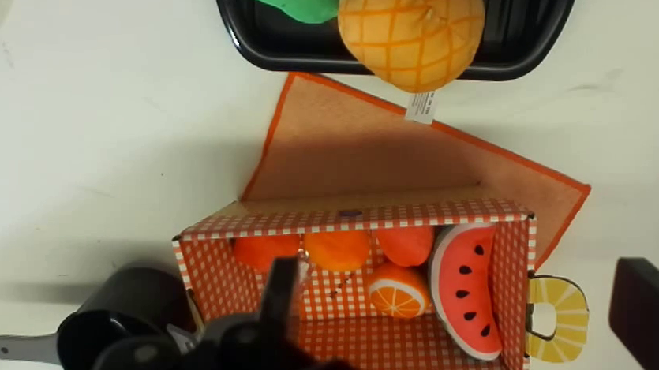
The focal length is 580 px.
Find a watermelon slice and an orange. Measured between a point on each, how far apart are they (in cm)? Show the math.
Watermelon slice: pixel (461, 258), depth ≈ 46.8 cm
Orange: pixel (395, 284), depth ≈ 50.2 cm
Difference in the image plane ≈ 5.7 cm
Depth difference = 50.2 - 46.8 = 3.4 cm
Straight-line distance = sqrt(difference in the image plane^2 + depth difference^2) = sqrt(5.7^2 + 3.4^2) = 6.6 cm
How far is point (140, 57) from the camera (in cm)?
47.5
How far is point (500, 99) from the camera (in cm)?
47.2
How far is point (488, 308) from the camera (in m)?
0.480
